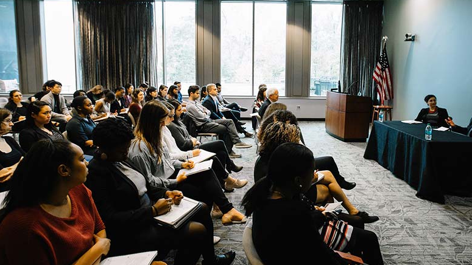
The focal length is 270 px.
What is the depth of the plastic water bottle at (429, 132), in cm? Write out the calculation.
Endpoints: (429, 123), (427, 140)
Actual span ≈ 21.5 cm
Apparent span = √((429 - 427)² + (140 - 123)²) = 17 px
Depth = focal length · actual span / apparent span = 270 · 21.5 / 17 = 341.5 cm
